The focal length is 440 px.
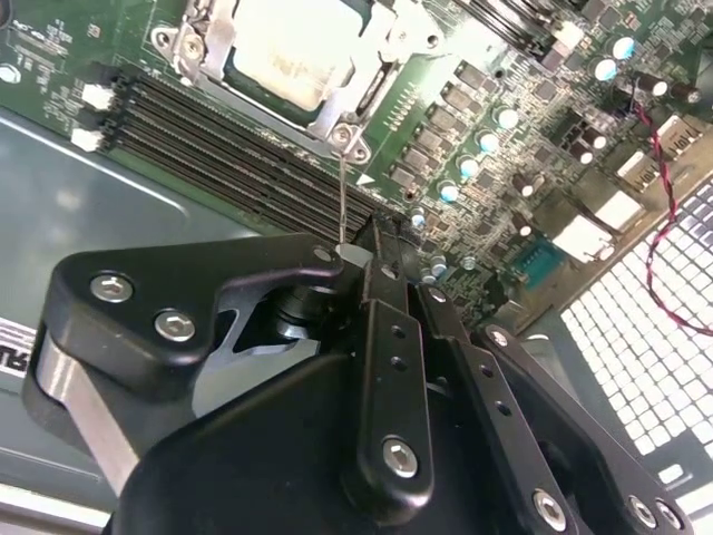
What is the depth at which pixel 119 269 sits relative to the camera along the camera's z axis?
7.5 centimetres

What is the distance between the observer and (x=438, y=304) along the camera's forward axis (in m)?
0.121

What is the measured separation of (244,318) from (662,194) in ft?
0.609

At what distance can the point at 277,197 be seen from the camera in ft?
0.708

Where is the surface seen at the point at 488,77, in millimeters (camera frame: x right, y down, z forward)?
(57, -79, 185)

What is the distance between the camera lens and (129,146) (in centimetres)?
20.0

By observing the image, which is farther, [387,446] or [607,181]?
[607,181]

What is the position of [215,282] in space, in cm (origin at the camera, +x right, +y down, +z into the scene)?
(-2.6, 0.3, 8.3)

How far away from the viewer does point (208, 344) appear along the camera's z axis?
0.233 feet

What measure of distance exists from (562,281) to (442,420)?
16.1 centimetres

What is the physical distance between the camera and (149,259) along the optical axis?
3.16 inches

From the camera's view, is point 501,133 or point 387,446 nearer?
point 387,446

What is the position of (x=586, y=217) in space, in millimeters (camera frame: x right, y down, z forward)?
(103, -21, 195)

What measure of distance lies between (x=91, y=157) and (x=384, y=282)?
16.4 cm

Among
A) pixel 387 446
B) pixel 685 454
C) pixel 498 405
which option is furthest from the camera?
pixel 685 454

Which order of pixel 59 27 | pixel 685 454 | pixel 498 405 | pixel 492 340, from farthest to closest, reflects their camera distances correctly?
1. pixel 59 27
2. pixel 685 454
3. pixel 492 340
4. pixel 498 405

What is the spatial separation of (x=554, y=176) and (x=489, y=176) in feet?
0.104

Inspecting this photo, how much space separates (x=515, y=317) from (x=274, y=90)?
6.24 inches

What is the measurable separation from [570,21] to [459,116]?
5.3cm

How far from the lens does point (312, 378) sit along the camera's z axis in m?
0.079

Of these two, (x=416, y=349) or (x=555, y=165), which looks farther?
(x=555, y=165)

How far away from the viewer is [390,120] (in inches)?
7.72

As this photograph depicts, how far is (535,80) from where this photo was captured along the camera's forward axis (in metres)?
0.186
